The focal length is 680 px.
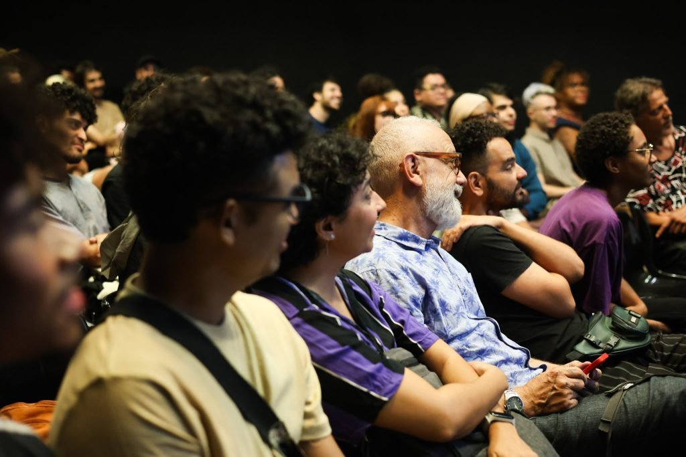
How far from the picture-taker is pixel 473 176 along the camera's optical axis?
277 centimetres

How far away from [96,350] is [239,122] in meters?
0.40

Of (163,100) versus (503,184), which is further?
(503,184)

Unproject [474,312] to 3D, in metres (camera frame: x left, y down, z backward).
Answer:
(-0.42, 0.27, -2.17)

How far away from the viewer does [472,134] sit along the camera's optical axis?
280cm

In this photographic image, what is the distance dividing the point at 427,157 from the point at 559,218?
103 centimetres

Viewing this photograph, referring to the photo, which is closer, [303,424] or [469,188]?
[303,424]

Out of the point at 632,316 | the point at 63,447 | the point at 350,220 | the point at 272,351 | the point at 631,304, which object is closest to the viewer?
the point at 63,447

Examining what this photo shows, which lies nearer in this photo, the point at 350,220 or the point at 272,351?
the point at 272,351

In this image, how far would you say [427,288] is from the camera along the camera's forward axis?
2.04m

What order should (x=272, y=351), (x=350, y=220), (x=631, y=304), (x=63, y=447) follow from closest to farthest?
(x=63, y=447)
(x=272, y=351)
(x=350, y=220)
(x=631, y=304)

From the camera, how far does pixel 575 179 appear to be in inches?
212

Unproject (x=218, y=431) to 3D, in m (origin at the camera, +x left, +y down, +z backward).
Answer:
(0.18, 0.30, -1.01)

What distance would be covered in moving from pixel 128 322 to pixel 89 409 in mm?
138

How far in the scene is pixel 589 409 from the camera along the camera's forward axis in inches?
82.1

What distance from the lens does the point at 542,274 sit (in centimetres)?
240

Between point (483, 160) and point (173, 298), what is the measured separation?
6.41ft

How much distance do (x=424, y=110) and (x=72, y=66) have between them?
11.2 feet

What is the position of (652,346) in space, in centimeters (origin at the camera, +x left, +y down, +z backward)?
(-120, 46, -264)

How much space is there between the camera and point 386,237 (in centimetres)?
214

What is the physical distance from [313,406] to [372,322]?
459 mm

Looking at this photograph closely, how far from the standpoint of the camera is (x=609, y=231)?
2873 mm

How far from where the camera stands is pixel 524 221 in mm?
3842
